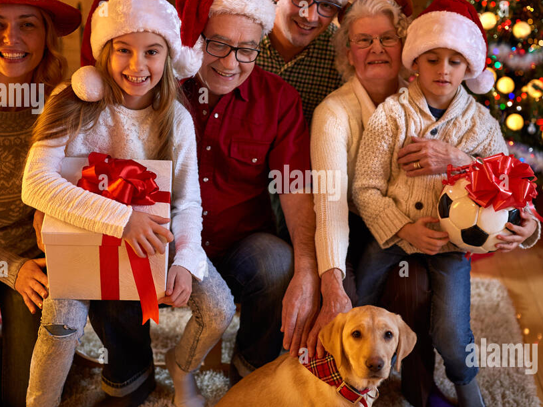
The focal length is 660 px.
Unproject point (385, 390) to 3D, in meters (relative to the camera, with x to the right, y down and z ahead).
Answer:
(0.36, 0.60, 2.08)

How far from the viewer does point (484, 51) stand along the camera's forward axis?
1.92m

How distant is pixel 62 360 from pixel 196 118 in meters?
0.76

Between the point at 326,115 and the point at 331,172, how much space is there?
0.18 metres

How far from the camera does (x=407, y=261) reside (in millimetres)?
1924

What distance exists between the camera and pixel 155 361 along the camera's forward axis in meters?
2.24

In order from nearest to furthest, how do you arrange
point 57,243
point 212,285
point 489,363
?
point 57,243
point 212,285
point 489,363

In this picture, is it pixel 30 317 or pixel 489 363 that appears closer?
pixel 30 317

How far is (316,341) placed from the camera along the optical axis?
1.69m

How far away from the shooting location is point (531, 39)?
2928mm

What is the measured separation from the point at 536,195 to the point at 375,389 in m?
0.67

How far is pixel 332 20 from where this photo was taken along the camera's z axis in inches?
88.6

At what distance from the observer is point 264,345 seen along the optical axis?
194 centimetres

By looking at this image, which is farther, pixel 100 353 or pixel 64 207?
pixel 100 353

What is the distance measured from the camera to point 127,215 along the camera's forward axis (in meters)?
1.51

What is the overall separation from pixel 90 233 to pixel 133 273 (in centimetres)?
14

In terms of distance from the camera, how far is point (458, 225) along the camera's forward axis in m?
1.69

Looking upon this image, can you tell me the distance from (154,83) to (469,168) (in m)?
0.83

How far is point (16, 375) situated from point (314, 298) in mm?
877

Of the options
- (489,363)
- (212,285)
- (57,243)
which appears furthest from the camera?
(489,363)

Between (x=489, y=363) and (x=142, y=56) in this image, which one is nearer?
(x=142, y=56)

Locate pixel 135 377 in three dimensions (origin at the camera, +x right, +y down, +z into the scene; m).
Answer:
(-0.40, 0.51, 1.96)

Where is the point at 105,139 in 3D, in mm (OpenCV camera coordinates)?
(-424, -163, 1723)
